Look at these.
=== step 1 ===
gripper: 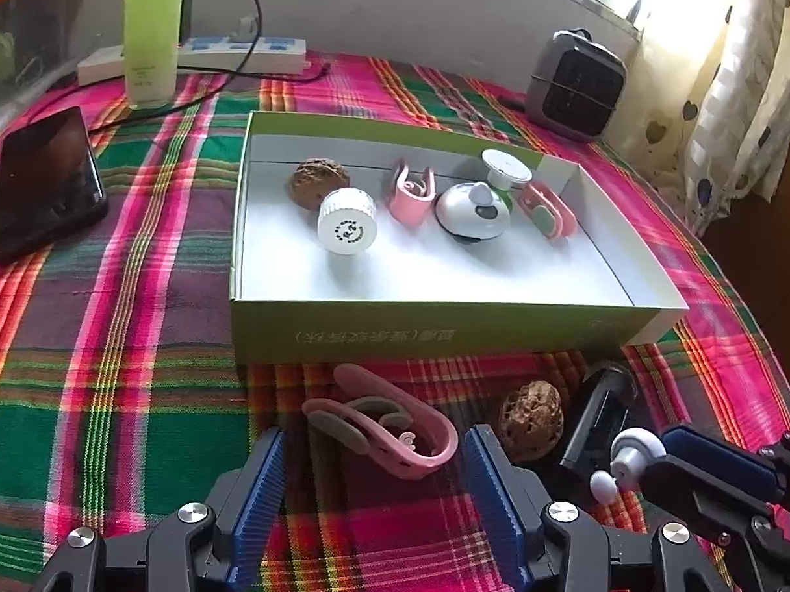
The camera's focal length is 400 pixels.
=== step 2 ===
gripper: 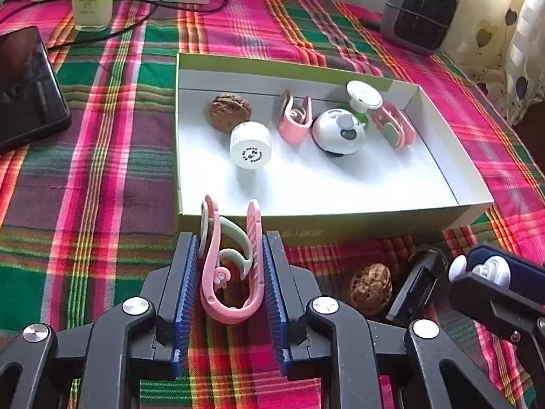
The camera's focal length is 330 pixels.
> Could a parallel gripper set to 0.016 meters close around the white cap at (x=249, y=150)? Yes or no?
no
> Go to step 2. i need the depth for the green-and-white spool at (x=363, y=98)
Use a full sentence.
From the lens, the green-and-white spool at (x=363, y=98) is about 0.254 meters away.
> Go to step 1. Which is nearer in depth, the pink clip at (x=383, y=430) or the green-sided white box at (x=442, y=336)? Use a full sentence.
Looking at the pink clip at (x=383, y=430) and the green-sided white box at (x=442, y=336), the camera sits closer to the pink clip.
